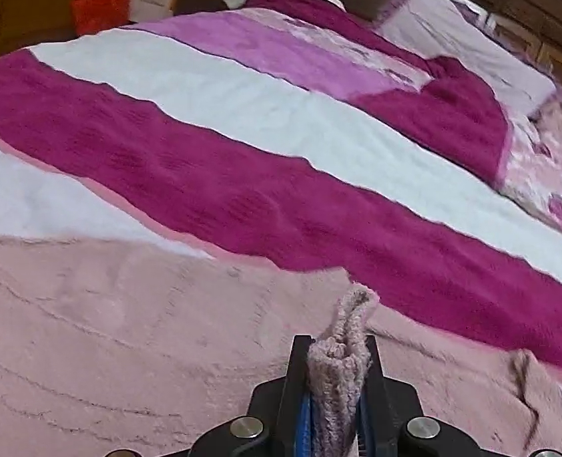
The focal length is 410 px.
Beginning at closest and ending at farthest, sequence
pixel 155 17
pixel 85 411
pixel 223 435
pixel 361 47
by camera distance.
pixel 223 435
pixel 85 411
pixel 361 47
pixel 155 17

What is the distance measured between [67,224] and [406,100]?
60.1 cm

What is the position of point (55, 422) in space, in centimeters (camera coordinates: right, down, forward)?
(-10.0, 8.1, 14.3)

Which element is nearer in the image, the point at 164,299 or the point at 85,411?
the point at 85,411

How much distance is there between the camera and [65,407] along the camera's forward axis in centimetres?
15.0

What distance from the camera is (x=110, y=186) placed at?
29.0 cm

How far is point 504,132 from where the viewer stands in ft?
2.277

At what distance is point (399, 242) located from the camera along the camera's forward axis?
34.3 cm

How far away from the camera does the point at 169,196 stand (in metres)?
0.302

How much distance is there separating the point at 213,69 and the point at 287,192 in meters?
0.338

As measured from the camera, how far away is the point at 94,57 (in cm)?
51.3

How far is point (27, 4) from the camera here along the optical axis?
1.351 meters

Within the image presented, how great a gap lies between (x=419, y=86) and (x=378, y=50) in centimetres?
30.4

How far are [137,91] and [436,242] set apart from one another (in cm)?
37.6

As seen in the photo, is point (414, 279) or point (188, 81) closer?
point (414, 279)

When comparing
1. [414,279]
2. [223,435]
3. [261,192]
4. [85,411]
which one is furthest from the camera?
[261,192]

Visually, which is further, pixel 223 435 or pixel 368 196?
pixel 368 196

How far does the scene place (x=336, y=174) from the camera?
42.8 centimetres

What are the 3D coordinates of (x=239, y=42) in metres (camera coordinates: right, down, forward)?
(-0.094, -0.380, 0.780)

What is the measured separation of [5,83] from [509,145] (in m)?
0.790

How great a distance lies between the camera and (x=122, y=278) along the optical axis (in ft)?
0.711

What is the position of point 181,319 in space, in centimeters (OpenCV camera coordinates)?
(-5.4, 4.8, 21.1)

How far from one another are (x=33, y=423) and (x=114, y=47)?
58.8 centimetres
